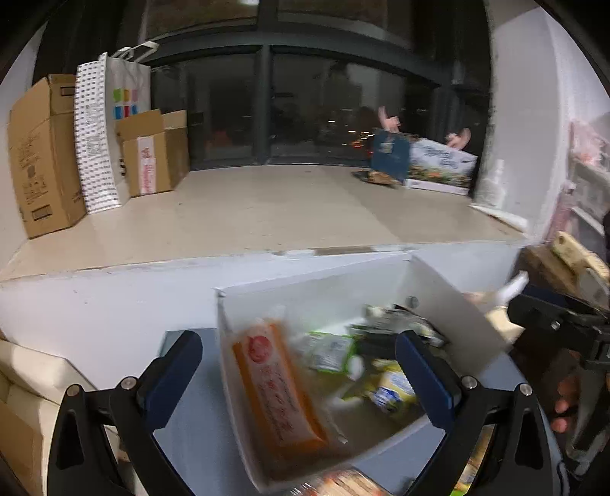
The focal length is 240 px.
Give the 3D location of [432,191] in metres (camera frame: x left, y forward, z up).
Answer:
(-0.417, 0.631, 0.230)

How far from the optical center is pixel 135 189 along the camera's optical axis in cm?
46.9

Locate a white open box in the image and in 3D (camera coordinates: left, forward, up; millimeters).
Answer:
(450, 301), at (-204, 270, -51)

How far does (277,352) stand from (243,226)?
21.8cm

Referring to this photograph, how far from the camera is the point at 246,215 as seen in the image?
1.266 feet

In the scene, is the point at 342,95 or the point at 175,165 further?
the point at 342,95

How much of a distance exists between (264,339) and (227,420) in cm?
13.0

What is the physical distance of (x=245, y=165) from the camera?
28.21 inches

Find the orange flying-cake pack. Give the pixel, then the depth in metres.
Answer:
(280, 385), 0.183 metres

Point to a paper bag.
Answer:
[103,130]

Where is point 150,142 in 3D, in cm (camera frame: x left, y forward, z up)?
(35.9, 41.7, 28.8)

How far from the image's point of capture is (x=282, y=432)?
0.162m

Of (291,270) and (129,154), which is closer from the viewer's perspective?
(291,270)

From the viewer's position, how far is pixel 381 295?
1.150 ft

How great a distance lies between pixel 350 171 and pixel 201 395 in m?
0.718

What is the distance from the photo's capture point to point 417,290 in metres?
0.336

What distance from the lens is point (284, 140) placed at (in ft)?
2.379

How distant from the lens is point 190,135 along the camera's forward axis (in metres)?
0.636

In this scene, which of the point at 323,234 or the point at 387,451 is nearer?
the point at 387,451

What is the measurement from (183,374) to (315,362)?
0.726ft
